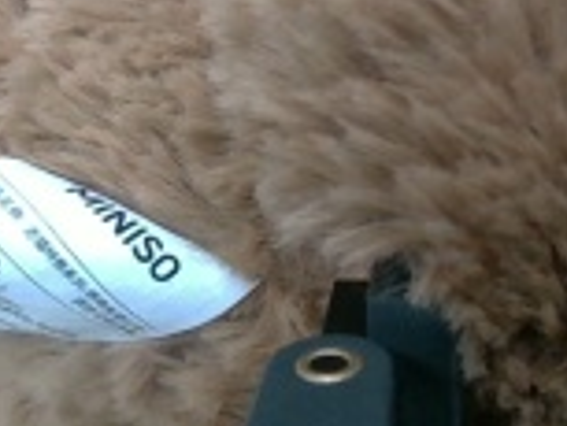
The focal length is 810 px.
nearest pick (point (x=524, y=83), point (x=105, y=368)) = point (x=524, y=83)
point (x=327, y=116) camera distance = 0.080 m
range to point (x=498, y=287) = 0.077 m
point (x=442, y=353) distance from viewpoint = 0.078 m
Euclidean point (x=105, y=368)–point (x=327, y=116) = 0.052 m
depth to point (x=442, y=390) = 0.079 m
